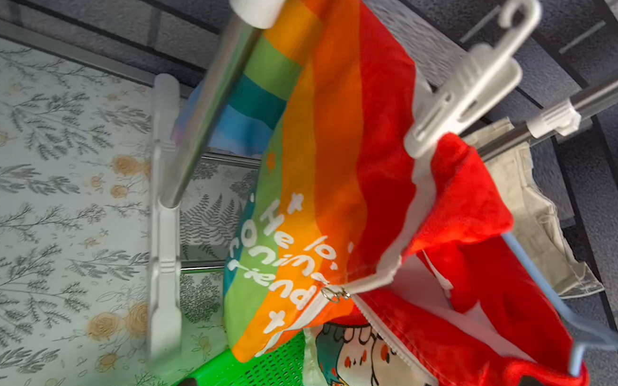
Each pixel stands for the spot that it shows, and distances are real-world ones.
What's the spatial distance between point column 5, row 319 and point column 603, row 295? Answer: I get 88.9 cm.
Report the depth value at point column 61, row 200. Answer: 44.0 cm, roughly.
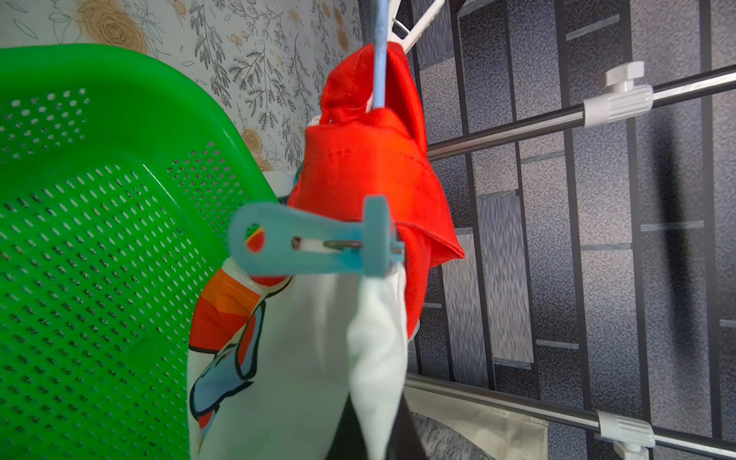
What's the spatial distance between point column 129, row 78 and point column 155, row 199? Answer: I get 11.6 cm.
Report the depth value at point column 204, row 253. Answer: 28.1 cm, roughly.
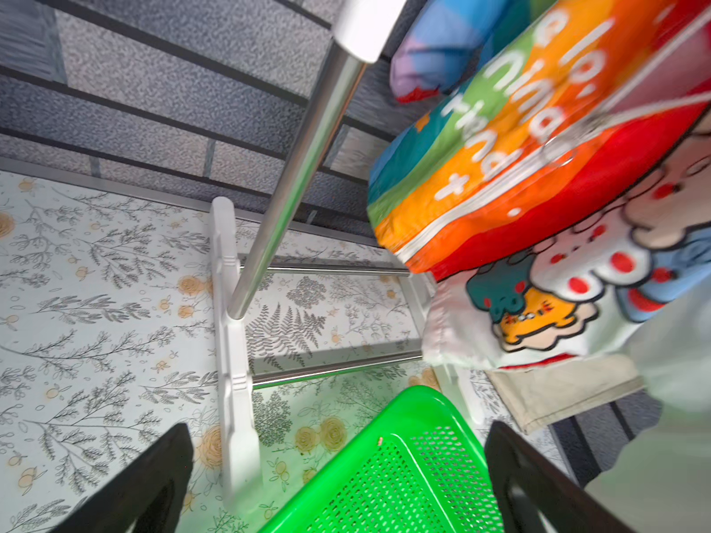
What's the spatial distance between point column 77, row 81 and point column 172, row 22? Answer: I get 14.0 cm.
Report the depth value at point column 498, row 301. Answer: 30.0 cm, roughly.
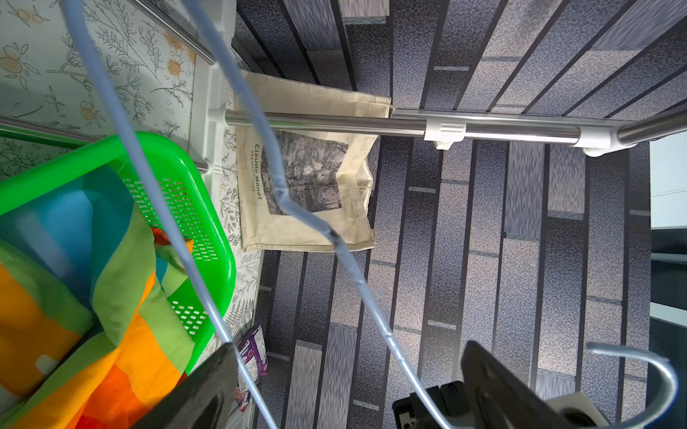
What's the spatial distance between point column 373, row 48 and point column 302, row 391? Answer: I get 82.4 cm.
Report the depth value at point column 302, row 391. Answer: 69.1 cm, roughly.
